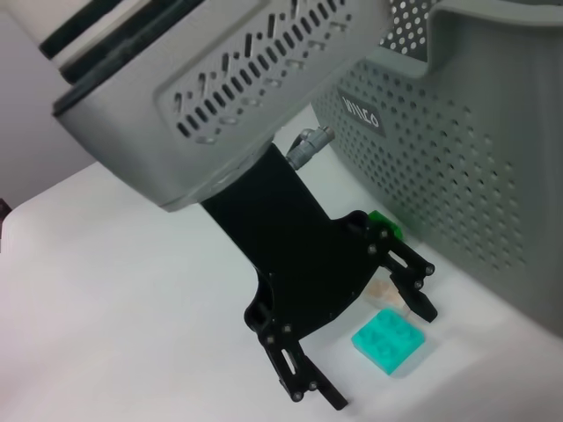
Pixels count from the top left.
Please compute the straight-line distance between the small teal block seen at (390, 341) and the storage bin seen at (456, 167).
a. 0.076m
b. 0.114m
c. 0.172m
d. 0.257m
-> b
How much distance separates the camera from the small teal block seen at (390, 341)?
a. 0.050m
b. 0.092m
c. 0.171m
d. 0.317m
-> d
How far is the storage bin seen at (456, 167) from where the picture was taken?
a. 0.155m
b. 0.263m
-> b
Please report the distance between the lens and the surface at (42, 362).
a. 0.288m
b. 0.438m
-> b
